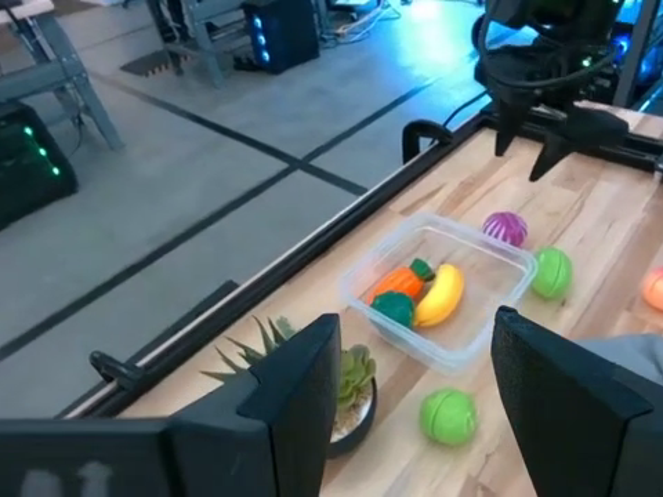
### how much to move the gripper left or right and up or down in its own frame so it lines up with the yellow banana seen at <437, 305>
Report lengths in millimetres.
right: 62, down: 172

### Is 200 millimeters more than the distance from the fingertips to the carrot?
No

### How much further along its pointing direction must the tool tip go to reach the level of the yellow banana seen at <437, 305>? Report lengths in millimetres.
357

